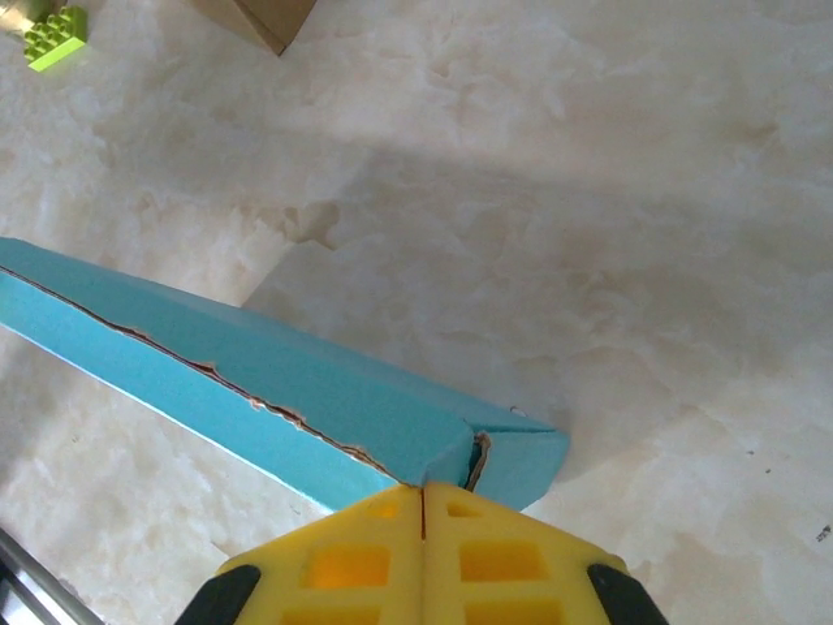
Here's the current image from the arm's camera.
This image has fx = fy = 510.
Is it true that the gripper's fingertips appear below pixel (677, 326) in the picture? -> Yes.
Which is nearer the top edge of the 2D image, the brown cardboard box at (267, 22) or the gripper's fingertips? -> The brown cardboard box at (267, 22) is closer to the top edge than the gripper's fingertips.
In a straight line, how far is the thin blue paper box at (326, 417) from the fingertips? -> Distance is 2.9 centimeters.
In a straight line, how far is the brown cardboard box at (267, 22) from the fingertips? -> Distance is 31.0 centimeters.
